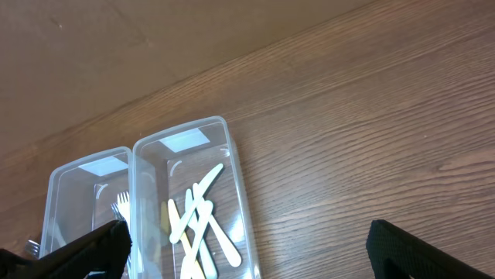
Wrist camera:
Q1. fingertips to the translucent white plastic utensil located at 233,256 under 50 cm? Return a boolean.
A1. True

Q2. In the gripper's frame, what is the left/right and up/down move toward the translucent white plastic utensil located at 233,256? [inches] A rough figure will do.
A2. left: 1, down: 12

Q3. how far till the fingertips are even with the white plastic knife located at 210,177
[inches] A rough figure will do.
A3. 14

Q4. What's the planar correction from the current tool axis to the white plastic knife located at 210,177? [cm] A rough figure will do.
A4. left: 7, down: 20

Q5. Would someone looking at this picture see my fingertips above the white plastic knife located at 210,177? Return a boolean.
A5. False

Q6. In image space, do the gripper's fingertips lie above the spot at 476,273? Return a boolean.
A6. True

